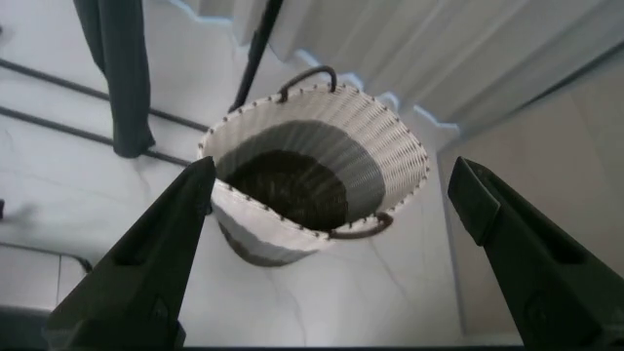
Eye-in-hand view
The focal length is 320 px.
Quick one: the surface at (384, 272) nearer the lens than the surface at (17, 302)? Answer yes or no.
No.
depth from camera for the surface at (461, 82)
[cm] Round it.
136 centimeters.
Estimate the distance between the camera and the surface at (531, 150). [cm] Round it.
111 centimeters.
Which of the surface at (399, 72) or the surface at (108, 216) is the shorter distance from the camera?
The surface at (108, 216).
Estimate the distance that separates the surface at (384, 272) and the surface at (461, 82). [cm] Round it.
88 centimeters.
